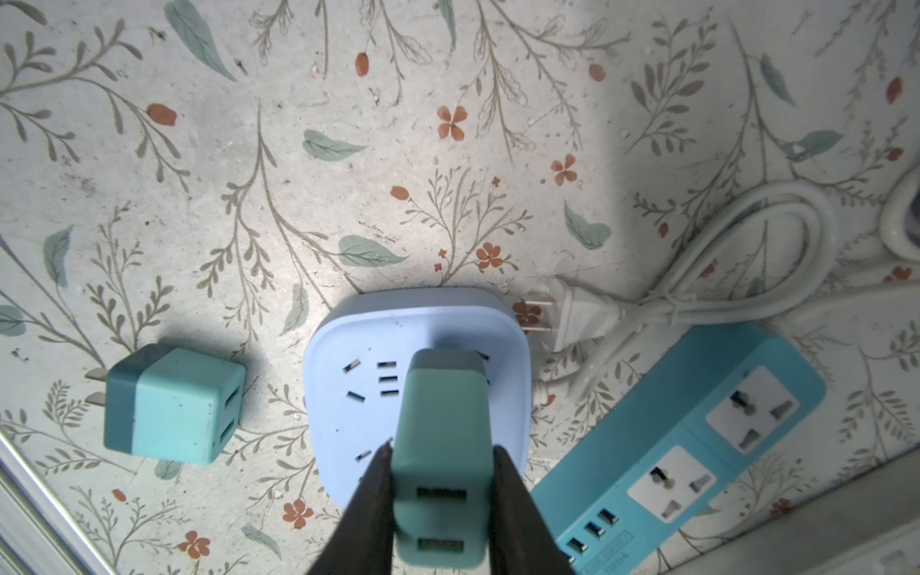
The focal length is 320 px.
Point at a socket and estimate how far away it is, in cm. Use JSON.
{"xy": [344, 342], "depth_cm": 13.0}
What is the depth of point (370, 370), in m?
0.134
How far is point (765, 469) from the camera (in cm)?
19.9
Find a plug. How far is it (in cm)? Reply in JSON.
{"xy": [443, 413], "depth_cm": 9.1}
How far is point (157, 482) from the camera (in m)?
0.178
